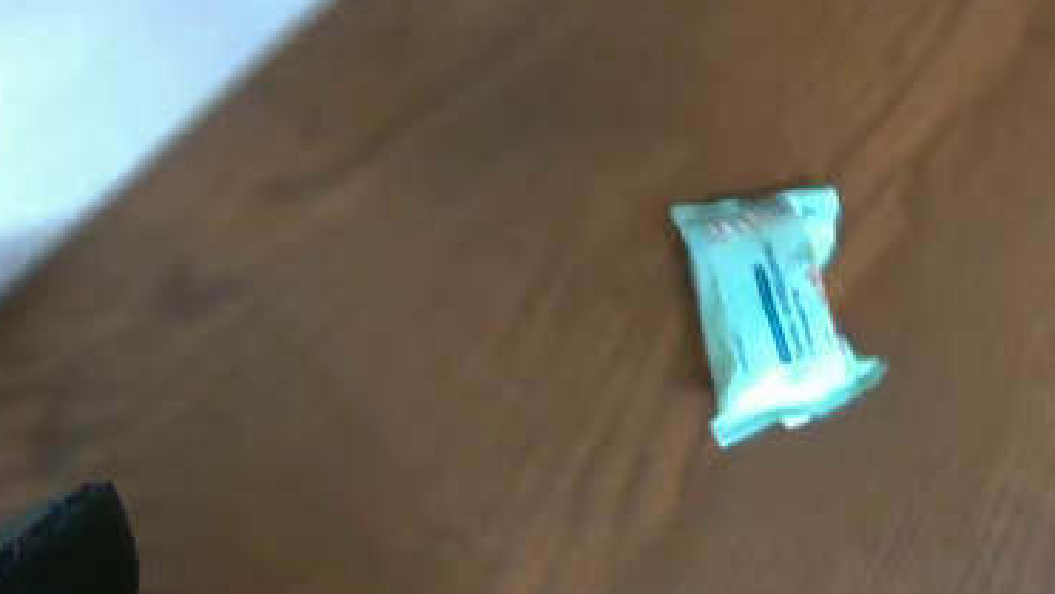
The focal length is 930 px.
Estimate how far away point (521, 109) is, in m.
0.52
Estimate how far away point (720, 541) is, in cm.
43.1
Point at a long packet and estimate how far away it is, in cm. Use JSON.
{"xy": [791, 373], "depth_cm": 41.2}
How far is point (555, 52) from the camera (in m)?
0.54
